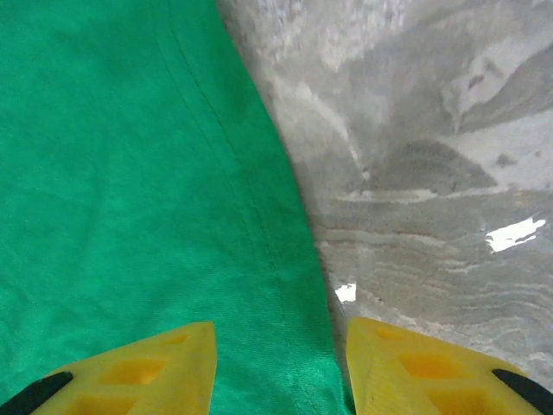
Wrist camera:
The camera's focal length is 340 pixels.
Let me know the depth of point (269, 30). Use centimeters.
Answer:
Roughly 8.6 centimeters
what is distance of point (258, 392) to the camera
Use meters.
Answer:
Roughly 0.124 meters
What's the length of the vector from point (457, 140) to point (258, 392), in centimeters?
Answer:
Roughly 10.7 centimeters
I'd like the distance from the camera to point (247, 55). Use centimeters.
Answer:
Roughly 9.0 centimeters
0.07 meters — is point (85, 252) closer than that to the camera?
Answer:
No
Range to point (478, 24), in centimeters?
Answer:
Roughly 7.2 centimeters
